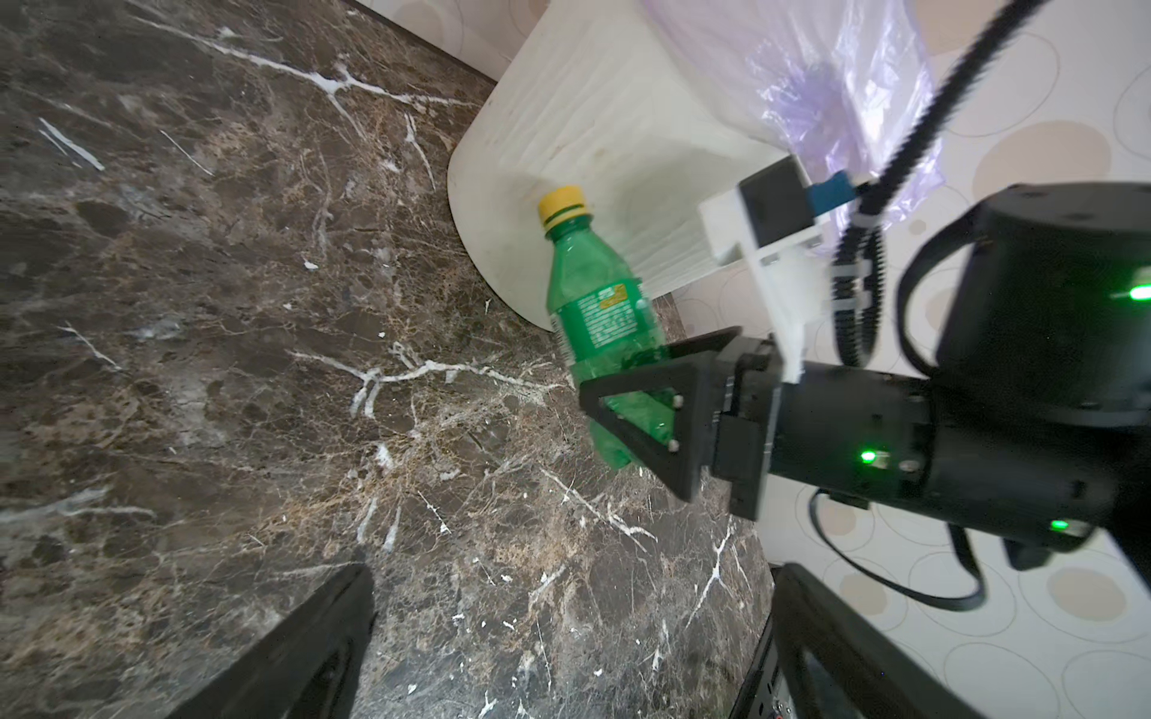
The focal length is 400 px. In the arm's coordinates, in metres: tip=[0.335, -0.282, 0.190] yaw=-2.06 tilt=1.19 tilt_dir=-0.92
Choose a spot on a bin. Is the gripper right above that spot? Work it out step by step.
Bin: at (591, 112)
Where the gripper would land: (306, 606)
Error right in the picture ≈ 0.036 m
Error up in the picture ≈ 0.247 m
Picture right, in the arm's axes = (cos(yaw), sin(yaw)) = (cos(-2.06), sin(-2.06)) = (-0.470, -0.883)
Picture up, in the arm's axes = (-sin(yaw), cos(yaw)) = (0.883, -0.470)
Move = error right × picture right + error up × picture up = 0.036 × (-0.470, -0.883) + 0.247 × (0.883, -0.470) = (0.201, -0.148) m
New position = tip + move = (0.335, -0.282) + (0.201, -0.148) = (0.536, -0.430) m
Length of the move = √(0.201² + (-0.148)²) = 0.250 m
Lined up (within 0.02 m)? 0.250 ≥ 0.02, so no
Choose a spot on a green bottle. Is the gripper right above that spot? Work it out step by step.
Green bottle: at (591, 311)
Where the gripper would land: (306, 606)
Error right in the picture ≈ 0.065 m
Error up in the picture ≈ 0.134 m
Picture right, in the arm's axes = (cos(yaw), sin(yaw)) = (cos(-2.06), sin(-2.06)) = (-0.470, -0.883)
Picture up, in the arm's axes = (-sin(yaw), cos(yaw)) = (0.883, -0.470)
Move = error right × picture right + error up × picture up = 0.065 × (-0.470, -0.883) + 0.134 × (0.883, -0.470) = (0.088, -0.120) m
New position = tip + move = (0.335, -0.282) + (0.088, -0.120) = (0.423, -0.402) m
Length of the move = √(0.088² + (-0.120)²) = 0.149 m
Lined up (within 0.02 m)? 0.149 ≥ 0.02, so no
